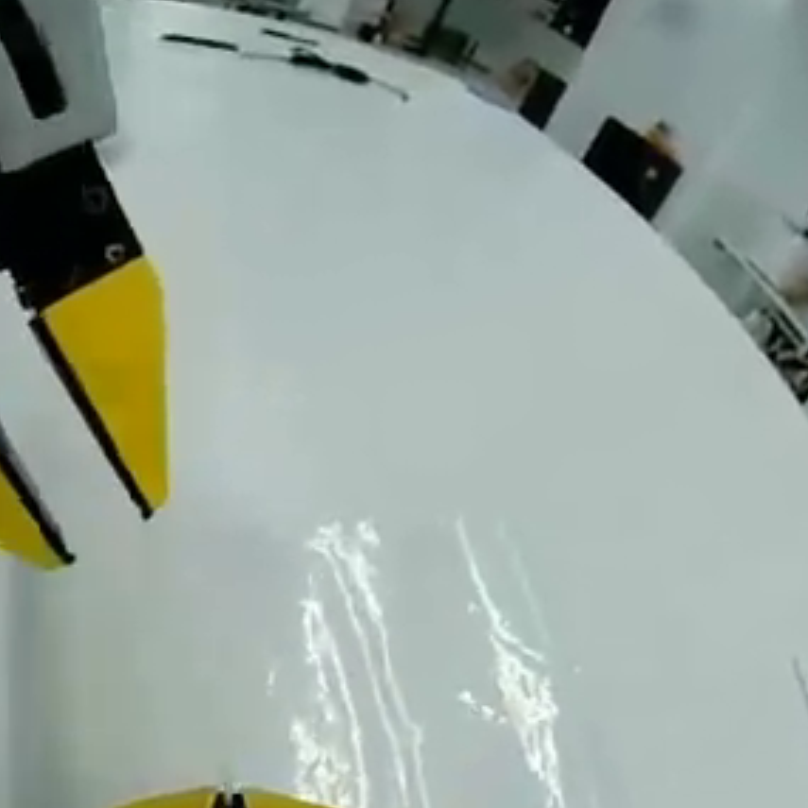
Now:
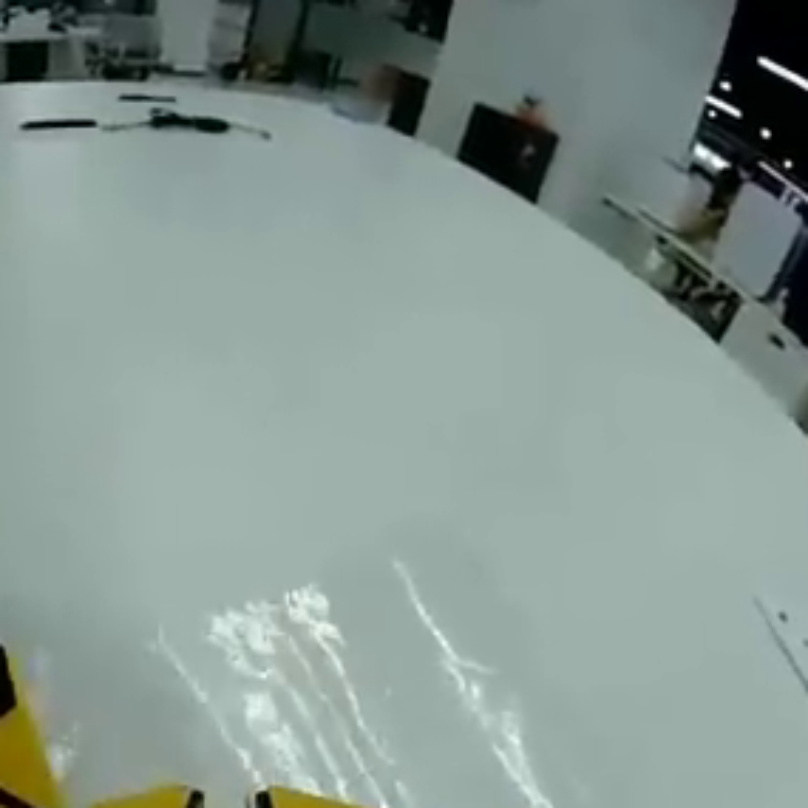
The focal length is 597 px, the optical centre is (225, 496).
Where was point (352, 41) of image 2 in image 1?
[494, 28]
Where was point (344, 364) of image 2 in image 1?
[449, 329]
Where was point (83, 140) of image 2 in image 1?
[221, 62]
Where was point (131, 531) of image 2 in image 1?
[219, 438]
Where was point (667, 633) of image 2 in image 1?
[701, 670]
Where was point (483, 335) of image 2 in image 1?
[583, 337]
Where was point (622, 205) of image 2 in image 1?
[732, 251]
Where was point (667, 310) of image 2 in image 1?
[760, 360]
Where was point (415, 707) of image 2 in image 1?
[461, 675]
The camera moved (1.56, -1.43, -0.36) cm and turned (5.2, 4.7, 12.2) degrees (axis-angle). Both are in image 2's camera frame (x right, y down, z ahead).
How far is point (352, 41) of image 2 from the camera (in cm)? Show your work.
In image 1: (494, 28)
Lens distortion: too large to triangulate
Estimated depth ≈ 391.1 cm
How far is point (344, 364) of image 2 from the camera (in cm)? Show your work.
In image 1: (449, 329)
Lens distortion: too large to triangulate
Estimated depth ≈ 40.5 cm
